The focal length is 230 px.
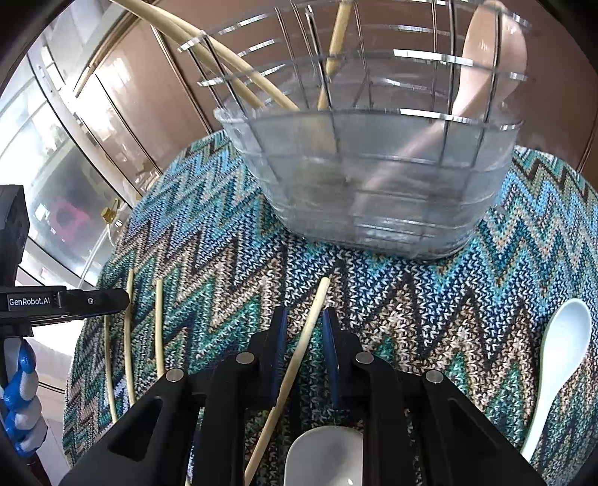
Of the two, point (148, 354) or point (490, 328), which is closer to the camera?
point (490, 328)

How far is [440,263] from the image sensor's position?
0.438 ft

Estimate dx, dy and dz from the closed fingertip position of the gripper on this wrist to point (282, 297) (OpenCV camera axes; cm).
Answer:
(-1.5, -1.0, 1.3)

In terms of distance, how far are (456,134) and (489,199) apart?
0.160ft

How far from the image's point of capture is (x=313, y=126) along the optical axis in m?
0.078

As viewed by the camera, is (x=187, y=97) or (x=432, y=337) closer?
(x=432, y=337)

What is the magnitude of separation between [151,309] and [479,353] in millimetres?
232

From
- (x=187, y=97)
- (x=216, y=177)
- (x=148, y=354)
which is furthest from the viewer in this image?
(x=187, y=97)

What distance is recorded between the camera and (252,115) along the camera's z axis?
0.080 meters

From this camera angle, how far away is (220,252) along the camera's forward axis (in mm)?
164

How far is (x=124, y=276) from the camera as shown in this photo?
172 millimetres

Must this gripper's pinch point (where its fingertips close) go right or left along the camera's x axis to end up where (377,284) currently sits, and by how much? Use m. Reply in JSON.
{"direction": "right", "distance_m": 0.044}

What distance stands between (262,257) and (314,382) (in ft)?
0.293

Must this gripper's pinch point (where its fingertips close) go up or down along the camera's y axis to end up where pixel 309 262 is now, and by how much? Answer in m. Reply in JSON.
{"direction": "up", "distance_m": 0.031}

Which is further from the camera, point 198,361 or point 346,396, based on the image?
point 198,361

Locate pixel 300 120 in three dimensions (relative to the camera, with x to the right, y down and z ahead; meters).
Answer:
(-0.002, -0.051, 0.077)

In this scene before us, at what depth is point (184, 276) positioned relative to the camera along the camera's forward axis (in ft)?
0.521

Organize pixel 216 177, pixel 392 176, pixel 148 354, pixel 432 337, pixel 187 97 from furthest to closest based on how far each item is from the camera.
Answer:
pixel 187 97
pixel 216 177
pixel 148 354
pixel 432 337
pixel 392 176

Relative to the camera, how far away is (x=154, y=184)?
229 mm

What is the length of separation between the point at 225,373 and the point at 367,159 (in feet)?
0.311

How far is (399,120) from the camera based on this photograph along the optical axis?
0.208 feet

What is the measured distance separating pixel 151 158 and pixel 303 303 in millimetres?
537

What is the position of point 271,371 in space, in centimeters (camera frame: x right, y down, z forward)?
(-1.1, 4.0, 7.1)

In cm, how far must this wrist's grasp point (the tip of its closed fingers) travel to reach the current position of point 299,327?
0.8

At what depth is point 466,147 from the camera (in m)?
0.061

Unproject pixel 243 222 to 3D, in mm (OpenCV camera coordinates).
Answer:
(-47, -24, 171)

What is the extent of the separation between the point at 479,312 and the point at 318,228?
0.383 ft
